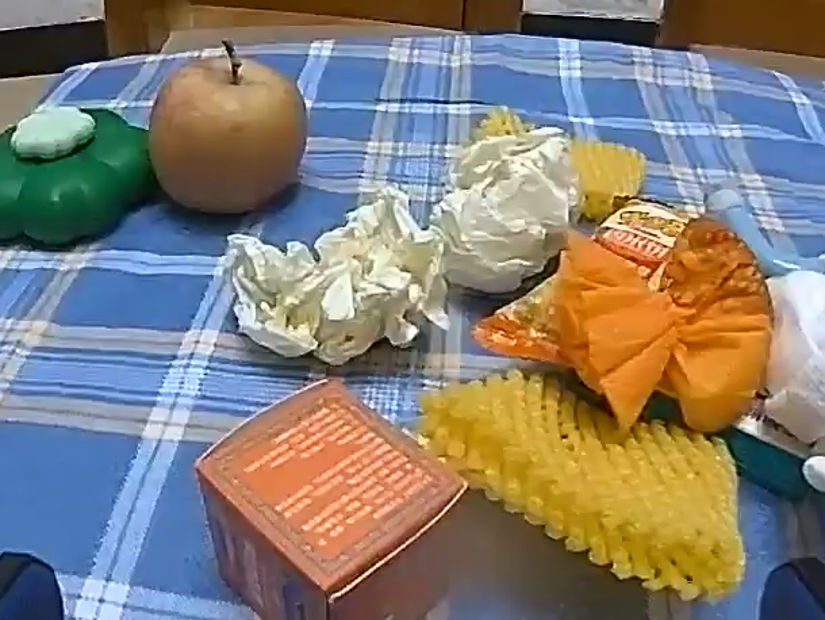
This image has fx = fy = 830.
> What is the camera-relative position of the orange wrapper, in centimetres, with the axes x right, y down, z forward?
(6.3, 0.0, 22.6)
> Where in 3D space is the apple, relative to the camera? Use the camera axes x right, y down, z forward and give the answer in centimetres.
(-7.4, -7.2, 31.6)
> xyz of the white paper ball relative to the camera, in centimetres, axes x right, y down, z forward.
(3.0, -3.6, 28.6)
